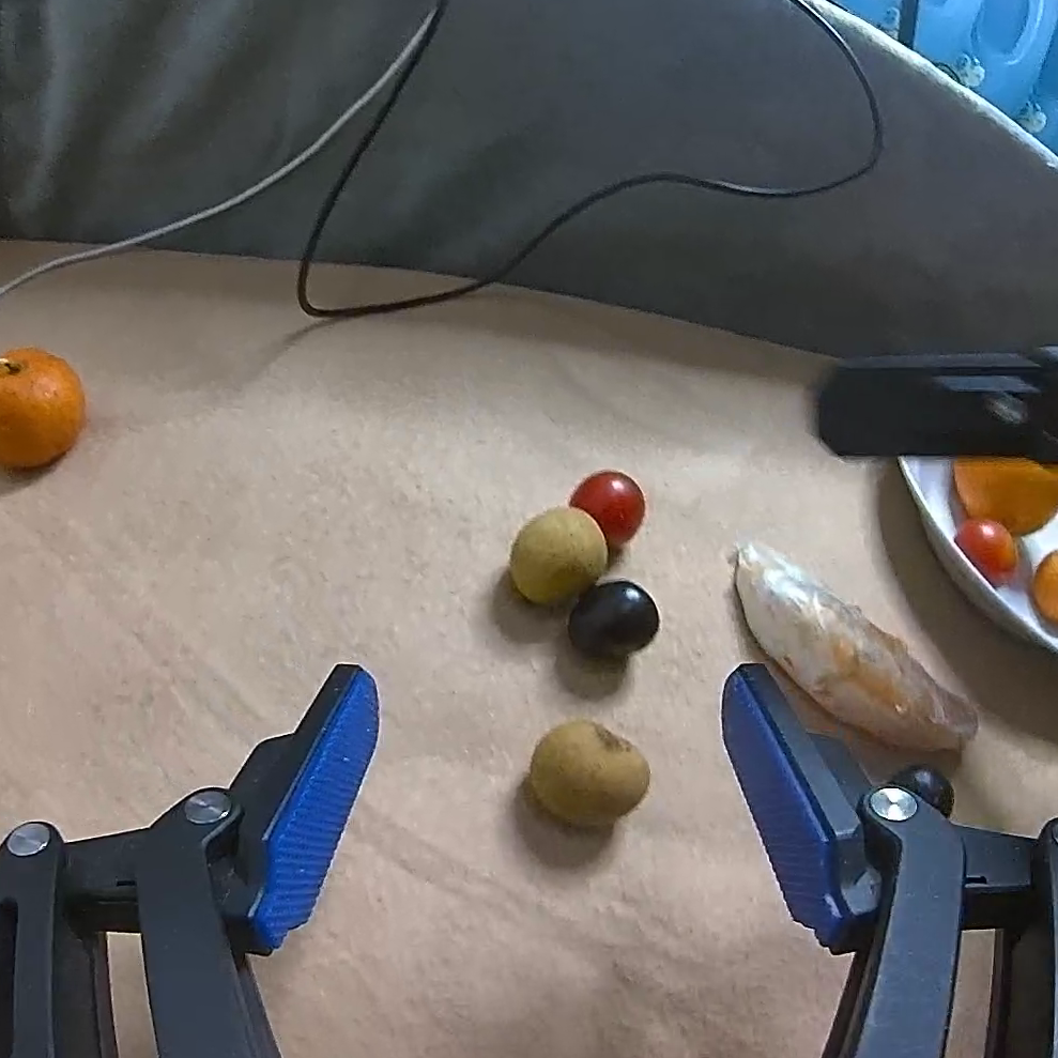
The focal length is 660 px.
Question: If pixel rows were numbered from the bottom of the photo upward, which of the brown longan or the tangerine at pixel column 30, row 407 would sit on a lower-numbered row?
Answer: the brown longan

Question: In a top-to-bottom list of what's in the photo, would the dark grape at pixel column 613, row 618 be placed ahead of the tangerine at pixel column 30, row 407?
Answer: no

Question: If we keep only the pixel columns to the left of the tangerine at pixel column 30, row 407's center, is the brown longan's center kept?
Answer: no

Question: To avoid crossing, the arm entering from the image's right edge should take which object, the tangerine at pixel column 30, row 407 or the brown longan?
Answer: the brown longan

